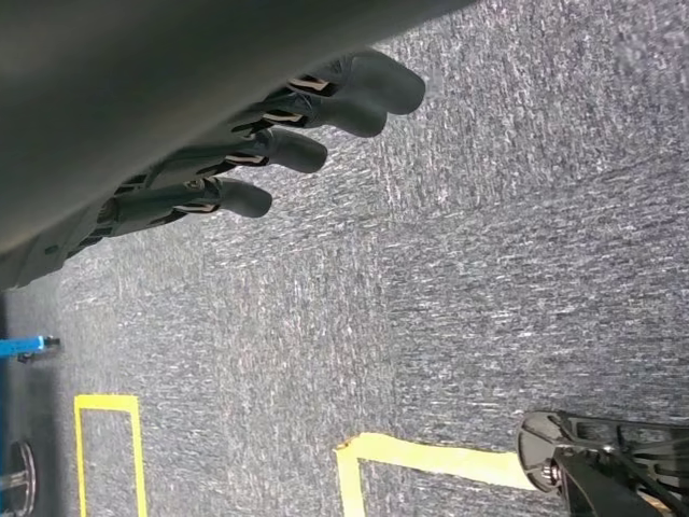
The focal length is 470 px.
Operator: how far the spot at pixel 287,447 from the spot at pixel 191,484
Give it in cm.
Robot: 32.9 cm
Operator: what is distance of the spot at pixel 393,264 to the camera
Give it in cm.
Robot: 68.2 cm
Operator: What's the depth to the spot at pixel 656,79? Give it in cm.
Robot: 49.6 cm
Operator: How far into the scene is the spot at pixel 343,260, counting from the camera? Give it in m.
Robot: 0.735 m
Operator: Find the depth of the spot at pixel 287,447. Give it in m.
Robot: 0.806 m
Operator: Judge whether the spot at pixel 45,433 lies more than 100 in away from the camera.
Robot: no
